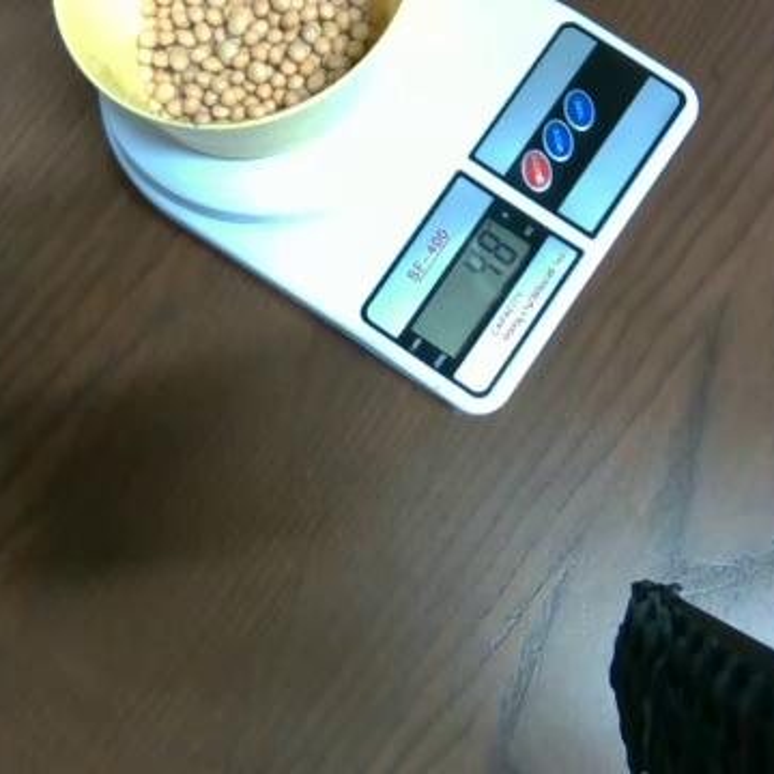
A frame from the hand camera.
[INFO] end effector lateral offset to the scale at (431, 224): 2.0 inches to the right
[INFO] sideways move to the bowl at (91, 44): 2.7 inches to the left
[INFO] tool tip to the scale along axis: 7.4 inches
